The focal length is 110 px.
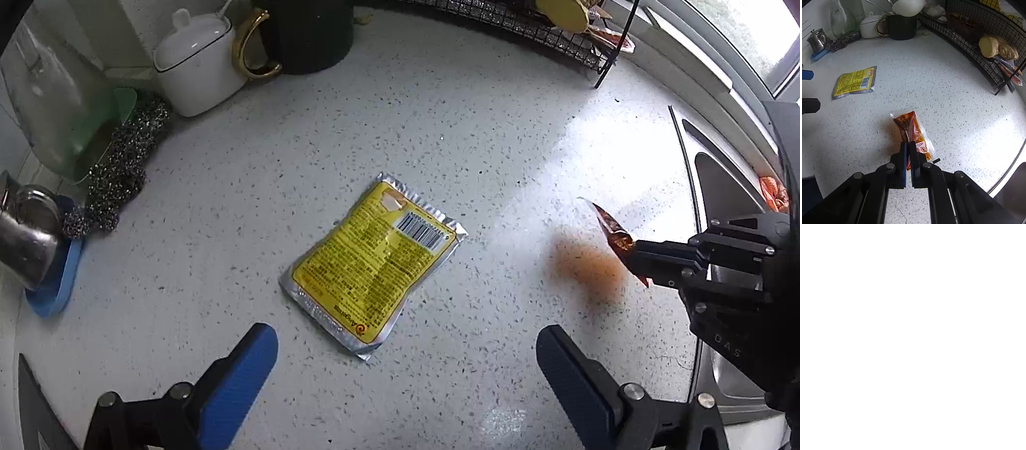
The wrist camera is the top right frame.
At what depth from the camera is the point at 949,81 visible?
0.615 feet

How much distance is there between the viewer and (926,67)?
0.661ft

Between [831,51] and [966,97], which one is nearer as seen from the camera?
[966,97]

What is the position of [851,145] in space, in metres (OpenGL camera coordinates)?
(-0.096, -0.051, -0.134)

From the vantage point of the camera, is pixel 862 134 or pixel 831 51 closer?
pixel 862 134

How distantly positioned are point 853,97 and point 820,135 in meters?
0.100

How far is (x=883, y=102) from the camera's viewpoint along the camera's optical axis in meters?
0.165

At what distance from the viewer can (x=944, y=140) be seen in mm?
143

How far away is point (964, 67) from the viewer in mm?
211

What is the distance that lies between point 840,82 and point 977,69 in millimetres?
321

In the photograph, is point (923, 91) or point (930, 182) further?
point (923, 91)

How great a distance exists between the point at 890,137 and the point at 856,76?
14.7 cm

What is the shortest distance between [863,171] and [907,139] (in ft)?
0.271

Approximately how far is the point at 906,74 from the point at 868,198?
7.65 inches

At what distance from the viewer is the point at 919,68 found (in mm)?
199

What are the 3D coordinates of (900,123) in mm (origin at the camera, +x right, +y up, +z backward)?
(-17, -14, -134)

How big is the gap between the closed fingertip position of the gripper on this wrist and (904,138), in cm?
1.1

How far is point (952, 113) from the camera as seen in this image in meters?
0.161

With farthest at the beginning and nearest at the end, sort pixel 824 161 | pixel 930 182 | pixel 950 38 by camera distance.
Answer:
pixel 950 38, pixel 824 161, pixel 930 182

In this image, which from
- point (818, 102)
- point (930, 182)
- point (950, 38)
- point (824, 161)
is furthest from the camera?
point (950, 38)

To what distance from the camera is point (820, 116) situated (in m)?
0.150

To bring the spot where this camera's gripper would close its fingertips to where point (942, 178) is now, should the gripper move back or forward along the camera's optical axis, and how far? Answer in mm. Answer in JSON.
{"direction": "back", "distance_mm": 66}

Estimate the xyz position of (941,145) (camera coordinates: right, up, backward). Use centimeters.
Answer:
(4.0, -4.8, -14.0)

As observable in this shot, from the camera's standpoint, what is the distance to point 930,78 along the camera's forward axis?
18.9cm

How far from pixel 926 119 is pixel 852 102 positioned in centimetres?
13.4

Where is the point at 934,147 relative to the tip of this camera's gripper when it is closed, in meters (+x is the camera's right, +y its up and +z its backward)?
(0.035, -0.007, -0.011)

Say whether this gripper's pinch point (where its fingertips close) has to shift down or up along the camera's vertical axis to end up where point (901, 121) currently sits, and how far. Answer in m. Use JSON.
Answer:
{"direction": "up", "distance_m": 0.031}
